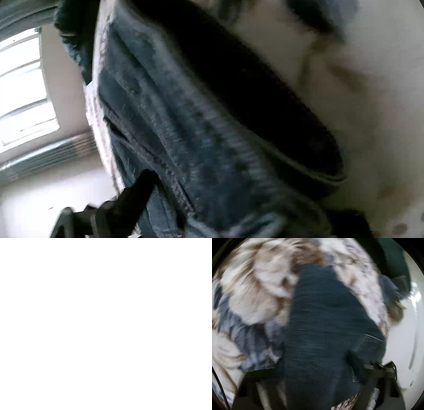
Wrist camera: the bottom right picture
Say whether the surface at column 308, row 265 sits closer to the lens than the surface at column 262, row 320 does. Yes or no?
no

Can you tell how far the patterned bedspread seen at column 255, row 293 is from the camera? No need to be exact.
8 centimetres

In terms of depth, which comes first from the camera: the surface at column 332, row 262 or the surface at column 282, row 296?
the surface at column 282, row 296

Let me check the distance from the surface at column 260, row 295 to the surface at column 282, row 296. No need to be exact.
3 centimetres

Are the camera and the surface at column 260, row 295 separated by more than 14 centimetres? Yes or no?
no

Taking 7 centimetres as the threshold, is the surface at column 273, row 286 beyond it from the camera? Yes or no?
yes

